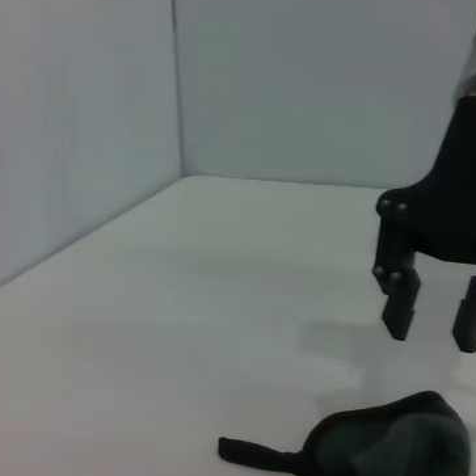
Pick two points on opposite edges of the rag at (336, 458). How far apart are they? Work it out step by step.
True size ~ 13.0 cm
Endpoints: (220, 458), (470, 458)
Apparent size = 470 - 220 = 250 px
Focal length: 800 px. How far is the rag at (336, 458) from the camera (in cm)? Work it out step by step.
Depth = focal length * true size / apparent size = 800 * 13.0 / 250 = 41.6 cm
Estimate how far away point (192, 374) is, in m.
0.522
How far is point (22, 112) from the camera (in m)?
0.668
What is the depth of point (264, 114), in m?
0.921
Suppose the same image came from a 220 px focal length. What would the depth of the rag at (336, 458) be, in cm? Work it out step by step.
Depth = focal length * true size / apparent size = 220 * 13.0 / 250 = 11.4 cm
